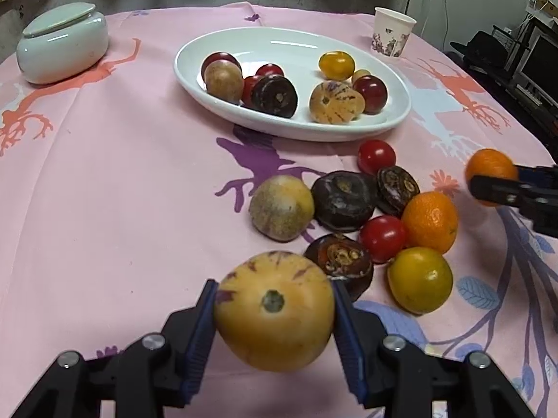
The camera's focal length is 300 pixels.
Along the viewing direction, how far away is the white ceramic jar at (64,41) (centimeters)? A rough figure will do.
25 cm.
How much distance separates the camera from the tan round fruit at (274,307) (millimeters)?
95 mm.
